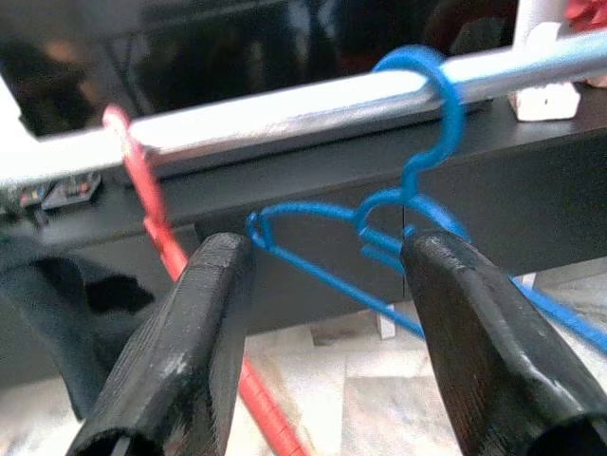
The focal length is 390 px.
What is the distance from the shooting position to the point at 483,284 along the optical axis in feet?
0.224

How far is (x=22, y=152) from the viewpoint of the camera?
19.7 cm

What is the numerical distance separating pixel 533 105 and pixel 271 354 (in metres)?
0.851

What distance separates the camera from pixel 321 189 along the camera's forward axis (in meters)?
0.655

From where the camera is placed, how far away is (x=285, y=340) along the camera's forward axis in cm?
109.4

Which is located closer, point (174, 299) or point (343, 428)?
point (174, 299)

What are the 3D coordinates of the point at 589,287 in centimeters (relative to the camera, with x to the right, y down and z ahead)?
(75.8, 15.9, 104.1)

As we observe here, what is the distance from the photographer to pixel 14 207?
79.2cm

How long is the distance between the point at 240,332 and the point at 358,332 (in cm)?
103.8

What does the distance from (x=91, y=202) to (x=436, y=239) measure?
0.838 metres

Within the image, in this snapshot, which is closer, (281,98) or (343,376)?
(281,98)

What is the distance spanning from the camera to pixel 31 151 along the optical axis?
19.7cm

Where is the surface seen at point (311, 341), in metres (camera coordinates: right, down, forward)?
(0.010, 0.314, 1.075)

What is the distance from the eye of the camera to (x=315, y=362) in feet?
3.352

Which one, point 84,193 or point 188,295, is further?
point 84,193

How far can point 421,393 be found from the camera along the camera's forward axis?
0.905 metres

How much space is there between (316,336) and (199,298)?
105.9 cm

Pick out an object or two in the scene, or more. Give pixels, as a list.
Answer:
- blue hanger (418, 203)
